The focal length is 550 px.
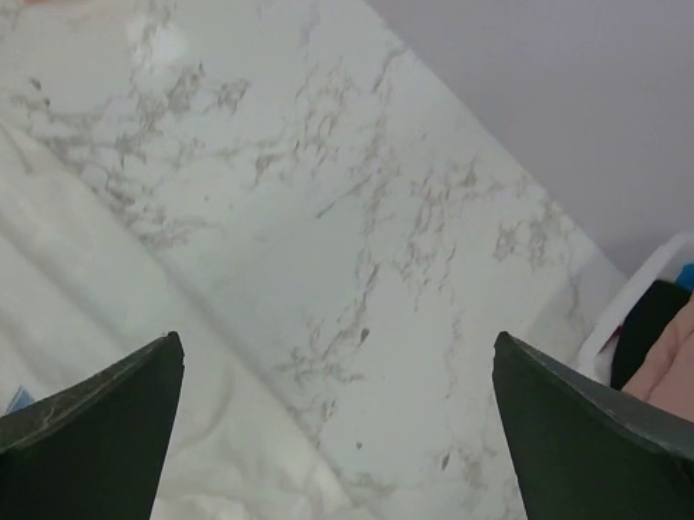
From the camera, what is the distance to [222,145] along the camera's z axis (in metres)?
0.517

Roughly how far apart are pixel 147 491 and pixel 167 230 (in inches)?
14.31

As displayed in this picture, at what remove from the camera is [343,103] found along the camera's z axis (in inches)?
23.47

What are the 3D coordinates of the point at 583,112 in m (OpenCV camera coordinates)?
(0.249, -0.156, 0.583)

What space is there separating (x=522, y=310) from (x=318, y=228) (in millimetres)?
230

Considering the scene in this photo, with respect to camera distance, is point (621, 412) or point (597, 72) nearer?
point (621, 412)

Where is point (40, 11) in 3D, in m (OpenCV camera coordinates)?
(-0.281, -0.227, 0.503)

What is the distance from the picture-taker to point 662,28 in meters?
0.496

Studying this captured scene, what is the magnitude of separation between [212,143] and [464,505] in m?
0.391

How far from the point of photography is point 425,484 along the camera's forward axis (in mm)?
451

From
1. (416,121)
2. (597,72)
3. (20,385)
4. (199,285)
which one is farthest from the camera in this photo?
(416,121)

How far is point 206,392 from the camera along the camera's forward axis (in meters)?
0.412

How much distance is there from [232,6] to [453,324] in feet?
1.343

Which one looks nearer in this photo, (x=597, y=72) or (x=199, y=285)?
(x=199, y=285)

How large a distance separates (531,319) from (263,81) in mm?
369

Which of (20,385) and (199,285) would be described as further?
(199,285)

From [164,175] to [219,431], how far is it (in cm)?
22.5

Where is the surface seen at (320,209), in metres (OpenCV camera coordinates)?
(-0.025, -0.048, 0.528)

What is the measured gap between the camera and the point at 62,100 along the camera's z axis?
475mm

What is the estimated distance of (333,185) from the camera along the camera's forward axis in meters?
0.545

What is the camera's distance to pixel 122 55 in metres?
0.517

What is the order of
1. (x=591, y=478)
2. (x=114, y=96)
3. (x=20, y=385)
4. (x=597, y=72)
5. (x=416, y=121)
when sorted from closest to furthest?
(x=591, y=478)
(x=20, y=385)
(x=114, y=96)
(x=597, y=72)
(x=416, y=121)

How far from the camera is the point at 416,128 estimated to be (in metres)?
0.623
